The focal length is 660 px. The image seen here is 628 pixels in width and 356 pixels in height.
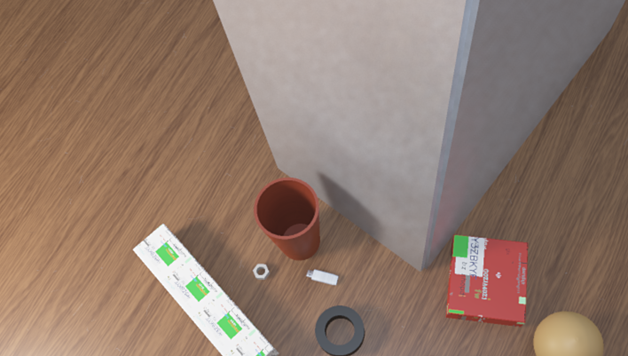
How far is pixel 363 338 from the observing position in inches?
27.54

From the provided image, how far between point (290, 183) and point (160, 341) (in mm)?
238

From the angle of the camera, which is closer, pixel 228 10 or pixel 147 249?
pixel 228 10

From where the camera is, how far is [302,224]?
0.769m

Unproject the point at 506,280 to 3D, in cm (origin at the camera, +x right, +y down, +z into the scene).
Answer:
(20.5, 11.0, 69.4)

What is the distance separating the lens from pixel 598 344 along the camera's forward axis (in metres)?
0.630

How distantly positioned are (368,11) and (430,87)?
0.059 m

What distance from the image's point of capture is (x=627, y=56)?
2.672ft

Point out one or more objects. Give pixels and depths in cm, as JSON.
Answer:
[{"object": "ball", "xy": [569, 344], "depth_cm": 62.5}, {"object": "plug", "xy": [323, 277], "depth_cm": 73.9}, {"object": "box", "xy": [488, 280], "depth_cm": 69.6}]

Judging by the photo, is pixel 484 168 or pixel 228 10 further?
pixel 484 168

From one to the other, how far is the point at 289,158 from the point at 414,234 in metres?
0.174

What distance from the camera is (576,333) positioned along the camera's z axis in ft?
2.061

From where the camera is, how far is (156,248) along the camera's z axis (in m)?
0.741

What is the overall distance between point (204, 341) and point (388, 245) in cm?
23.3

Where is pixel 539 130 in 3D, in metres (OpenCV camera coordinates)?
(0.273, -0.058, 0.788)

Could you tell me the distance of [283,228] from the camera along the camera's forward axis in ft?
2.487

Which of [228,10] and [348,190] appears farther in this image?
[348,190]

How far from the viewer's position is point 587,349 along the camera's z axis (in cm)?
62.4
